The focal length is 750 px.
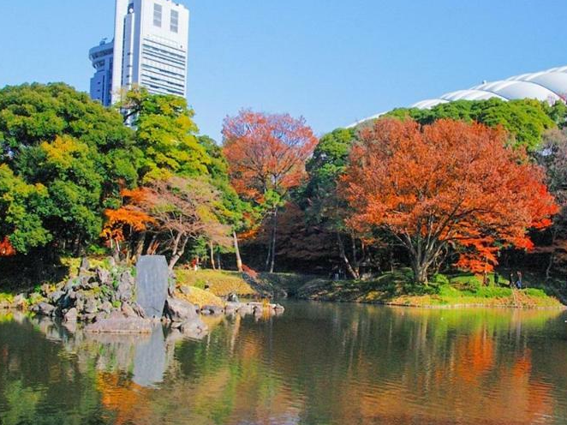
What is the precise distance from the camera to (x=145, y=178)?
28.2m

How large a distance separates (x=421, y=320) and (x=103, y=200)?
12.1 metres

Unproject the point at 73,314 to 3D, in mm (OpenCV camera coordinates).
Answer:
(-5780, 2791, 20365)

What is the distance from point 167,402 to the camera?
9932 millimetres

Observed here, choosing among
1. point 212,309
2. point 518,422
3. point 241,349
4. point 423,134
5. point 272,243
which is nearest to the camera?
point 518,422

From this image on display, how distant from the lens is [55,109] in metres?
25.1

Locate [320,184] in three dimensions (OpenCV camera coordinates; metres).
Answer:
(1.92, -1.43, 38.67)

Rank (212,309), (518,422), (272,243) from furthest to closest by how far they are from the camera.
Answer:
1. (272,243)
2. (212,309)
3. (518,422)

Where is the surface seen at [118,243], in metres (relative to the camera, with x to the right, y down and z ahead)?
(-6.59, 1.25, 29.71)

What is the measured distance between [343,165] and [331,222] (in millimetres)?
4879

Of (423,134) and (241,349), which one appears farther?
(423,134)

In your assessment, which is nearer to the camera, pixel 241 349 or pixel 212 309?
pixel 241 349

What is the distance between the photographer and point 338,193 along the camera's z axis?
107 feet

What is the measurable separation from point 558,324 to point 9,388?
18.2m

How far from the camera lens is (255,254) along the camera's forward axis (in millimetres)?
42531

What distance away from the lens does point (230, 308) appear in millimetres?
26080

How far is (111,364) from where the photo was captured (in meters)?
13.1

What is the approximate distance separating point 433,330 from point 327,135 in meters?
21.7

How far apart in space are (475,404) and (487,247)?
22.4m

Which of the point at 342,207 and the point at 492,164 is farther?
the point at 342,207

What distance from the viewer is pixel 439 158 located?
29.3 m

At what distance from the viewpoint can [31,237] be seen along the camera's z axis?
23.0 meters

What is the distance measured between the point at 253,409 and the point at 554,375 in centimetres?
629
